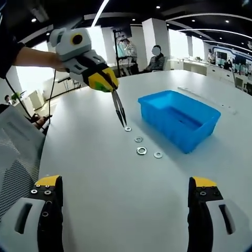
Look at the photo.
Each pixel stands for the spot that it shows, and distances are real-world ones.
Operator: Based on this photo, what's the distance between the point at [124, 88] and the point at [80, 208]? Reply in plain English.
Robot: approx 19.9 inches
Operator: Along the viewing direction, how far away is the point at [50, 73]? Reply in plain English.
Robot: 124.3 inches or so.
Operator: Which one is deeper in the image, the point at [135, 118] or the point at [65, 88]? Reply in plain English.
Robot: The point at [65, 88], by depth.
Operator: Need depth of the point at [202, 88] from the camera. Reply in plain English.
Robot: Approximately 17.7 inches.
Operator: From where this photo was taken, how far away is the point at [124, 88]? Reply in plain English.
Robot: That's 20.5 inches.
